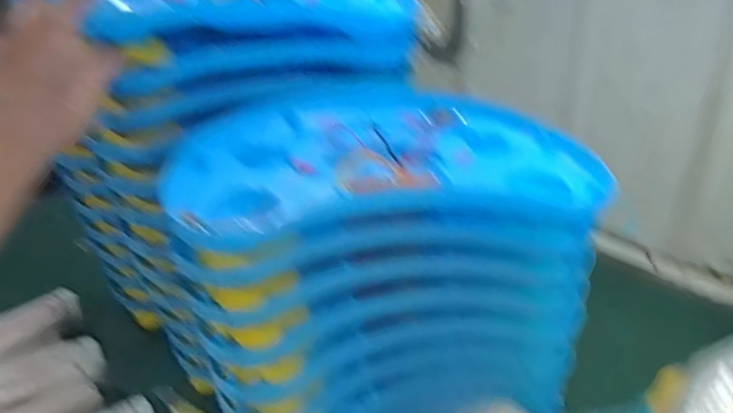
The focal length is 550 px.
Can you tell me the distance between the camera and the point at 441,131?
51.4cm

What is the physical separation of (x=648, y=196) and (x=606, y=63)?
0.732ft

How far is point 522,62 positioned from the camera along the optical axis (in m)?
0.944

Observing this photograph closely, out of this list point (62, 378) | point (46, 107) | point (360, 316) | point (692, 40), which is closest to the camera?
point (46, 107)

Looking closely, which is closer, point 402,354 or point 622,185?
point 402,354

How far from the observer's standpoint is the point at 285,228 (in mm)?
396

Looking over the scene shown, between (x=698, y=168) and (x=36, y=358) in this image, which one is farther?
(x=698, y=168)

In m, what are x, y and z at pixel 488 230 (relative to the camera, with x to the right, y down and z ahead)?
(0.100, 0.020, 0.446)

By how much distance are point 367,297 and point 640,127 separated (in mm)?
613

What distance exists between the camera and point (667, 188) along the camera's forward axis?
32.98 inches

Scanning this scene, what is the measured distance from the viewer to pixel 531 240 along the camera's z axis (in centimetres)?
44.8

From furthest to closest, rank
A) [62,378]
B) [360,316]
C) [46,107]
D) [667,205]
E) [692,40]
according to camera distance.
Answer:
[667,205], [692,40], [62,378], [360,316], [46,107]

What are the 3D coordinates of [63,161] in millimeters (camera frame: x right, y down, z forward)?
(-354, -53, 668)

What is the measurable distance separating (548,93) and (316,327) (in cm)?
66.4

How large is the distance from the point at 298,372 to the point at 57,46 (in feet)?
0.956

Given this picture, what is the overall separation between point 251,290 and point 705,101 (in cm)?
71.1

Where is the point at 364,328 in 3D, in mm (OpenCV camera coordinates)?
(-1, 103, 467)

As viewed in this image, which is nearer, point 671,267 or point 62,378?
point 62,378

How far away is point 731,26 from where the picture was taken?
0.723m

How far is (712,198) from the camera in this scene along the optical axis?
2.639 feet

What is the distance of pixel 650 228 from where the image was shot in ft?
2.859

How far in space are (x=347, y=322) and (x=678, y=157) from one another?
630 millimetres

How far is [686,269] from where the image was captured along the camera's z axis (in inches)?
33.33
